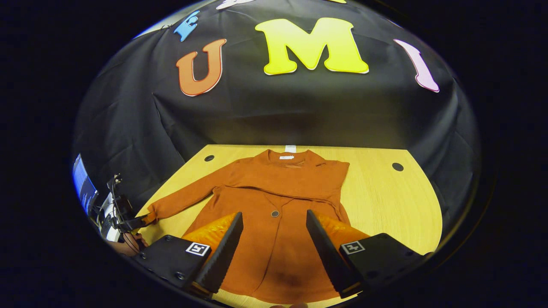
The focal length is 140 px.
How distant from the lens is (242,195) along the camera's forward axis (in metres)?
0.397

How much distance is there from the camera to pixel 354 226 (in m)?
0.258

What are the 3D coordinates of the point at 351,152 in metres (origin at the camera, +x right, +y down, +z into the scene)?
(0.331, -0.026, 0.528)

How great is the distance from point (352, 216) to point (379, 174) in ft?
0.745

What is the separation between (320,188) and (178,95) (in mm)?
804

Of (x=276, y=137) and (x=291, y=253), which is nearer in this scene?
(x=291, y=253)

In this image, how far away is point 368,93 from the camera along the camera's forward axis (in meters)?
0.337

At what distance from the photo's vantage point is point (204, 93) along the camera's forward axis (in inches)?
19.49

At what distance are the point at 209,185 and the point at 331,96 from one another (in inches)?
22.01

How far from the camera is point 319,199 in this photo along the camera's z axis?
0.339 meters

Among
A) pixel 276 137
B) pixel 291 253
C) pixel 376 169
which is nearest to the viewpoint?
pixel 291 253

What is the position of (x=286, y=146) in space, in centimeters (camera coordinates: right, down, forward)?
(5.3, -6.3, 64.7)

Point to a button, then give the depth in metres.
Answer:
[275,213], 0.331 metres

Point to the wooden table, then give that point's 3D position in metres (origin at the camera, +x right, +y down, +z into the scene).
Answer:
(385, 200), at (0.328, 0.146, 0.291)

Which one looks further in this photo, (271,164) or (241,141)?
(241,141)

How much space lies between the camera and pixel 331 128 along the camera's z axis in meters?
0.502

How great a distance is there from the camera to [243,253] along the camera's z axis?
23.1 cm

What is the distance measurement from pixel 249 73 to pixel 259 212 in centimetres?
52.8

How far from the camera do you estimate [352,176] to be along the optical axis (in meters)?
0.410

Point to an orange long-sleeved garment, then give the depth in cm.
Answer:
(274, 239), 26.3 cm
